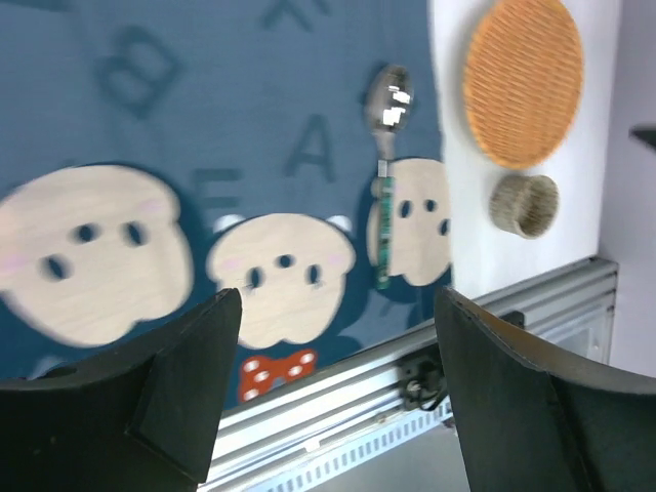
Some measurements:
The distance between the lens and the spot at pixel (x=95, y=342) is 0.310 m.
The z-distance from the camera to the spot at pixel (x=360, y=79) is 0.358 m.
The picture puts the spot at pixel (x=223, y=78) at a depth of 0.308 m.
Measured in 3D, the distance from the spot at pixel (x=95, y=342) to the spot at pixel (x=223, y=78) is 0.229 m.
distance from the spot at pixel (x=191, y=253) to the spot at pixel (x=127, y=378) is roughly 0.268 m
